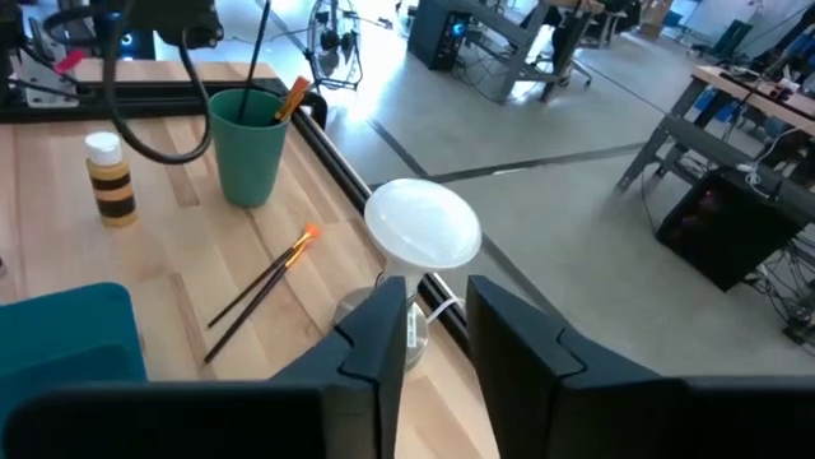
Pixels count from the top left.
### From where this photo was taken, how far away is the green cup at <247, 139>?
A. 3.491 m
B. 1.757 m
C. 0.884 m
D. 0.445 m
D.

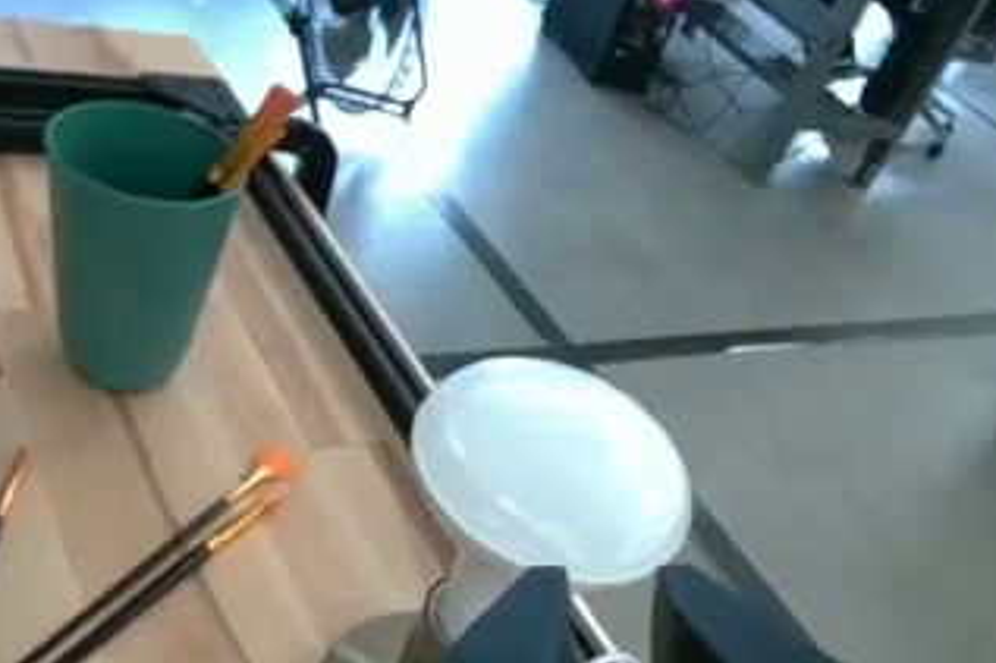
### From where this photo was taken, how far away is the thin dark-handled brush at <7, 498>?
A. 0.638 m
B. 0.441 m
B.

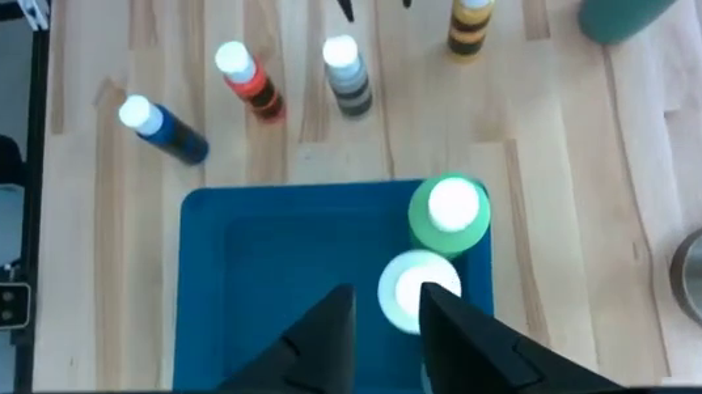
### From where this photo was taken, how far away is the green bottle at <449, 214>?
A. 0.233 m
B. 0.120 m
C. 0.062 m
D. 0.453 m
A.

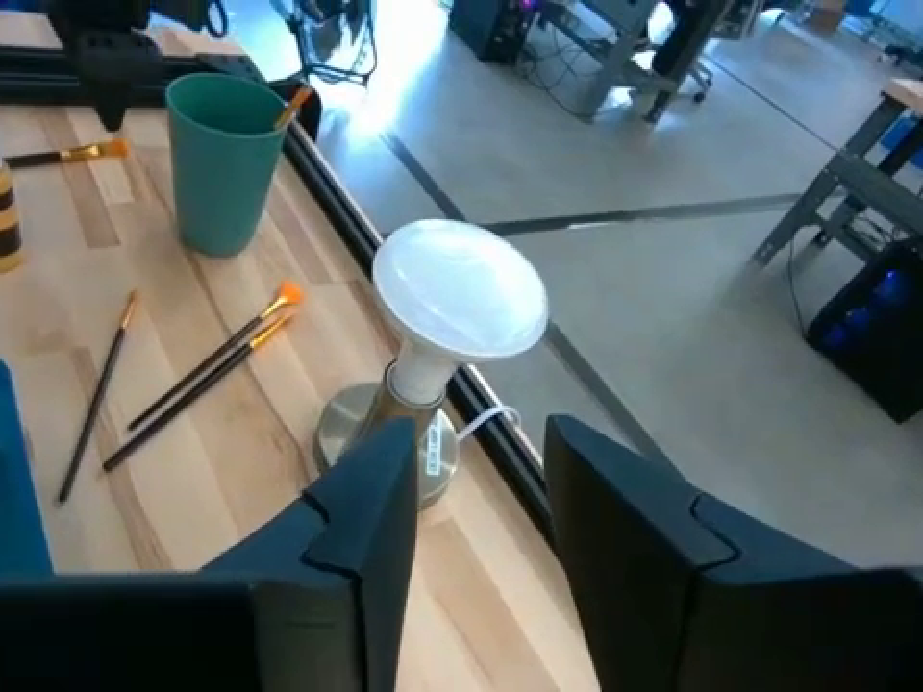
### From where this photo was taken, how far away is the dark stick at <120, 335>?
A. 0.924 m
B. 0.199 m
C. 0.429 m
C.

